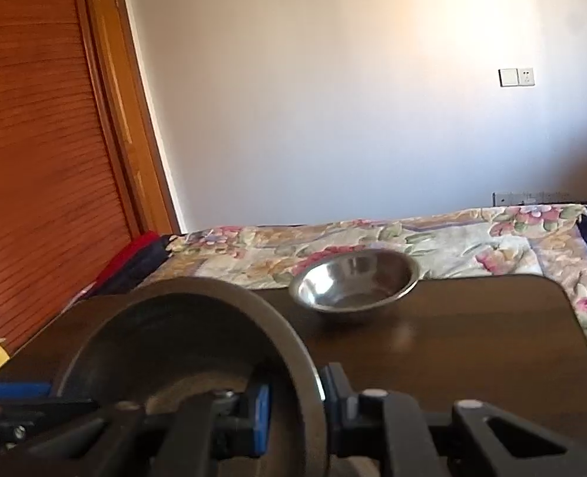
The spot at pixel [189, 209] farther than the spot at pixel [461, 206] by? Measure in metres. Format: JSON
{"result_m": 0.5}
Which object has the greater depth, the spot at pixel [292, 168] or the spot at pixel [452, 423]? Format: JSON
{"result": "spot at pixel [292, 168]"}
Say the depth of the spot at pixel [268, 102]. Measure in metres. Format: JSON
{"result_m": 2.1}
